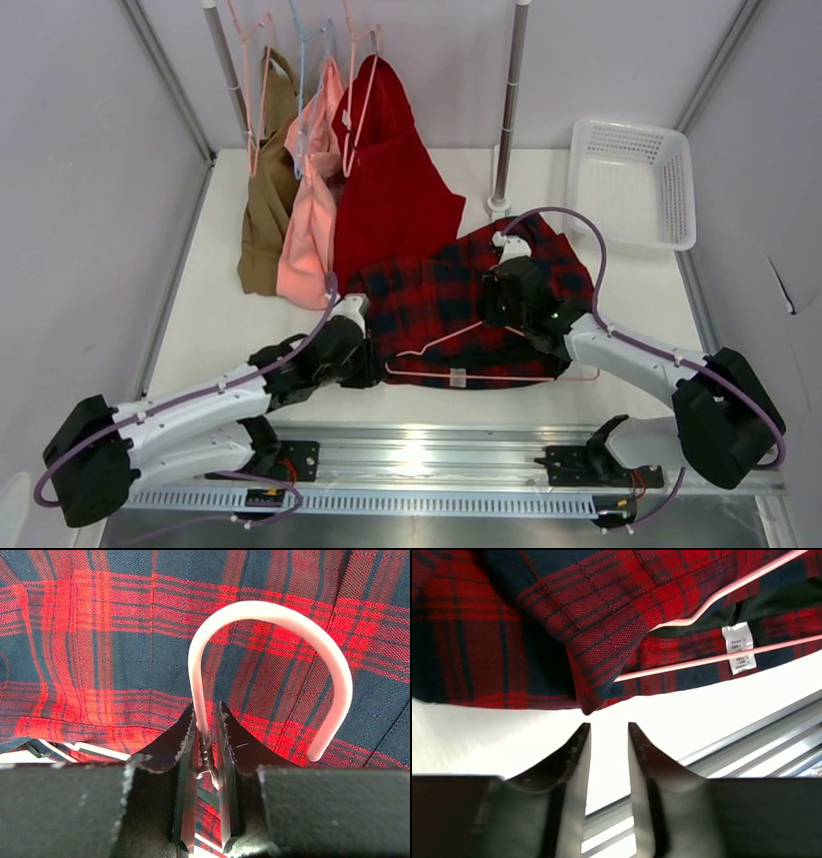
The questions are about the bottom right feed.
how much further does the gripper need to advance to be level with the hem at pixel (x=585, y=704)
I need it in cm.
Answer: around 2.3 centimetres
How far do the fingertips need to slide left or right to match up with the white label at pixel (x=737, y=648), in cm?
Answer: right: 11.6 centimetres
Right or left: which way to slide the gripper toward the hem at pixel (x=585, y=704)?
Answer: left
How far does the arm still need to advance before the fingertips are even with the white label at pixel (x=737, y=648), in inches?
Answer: around 3.9 inches
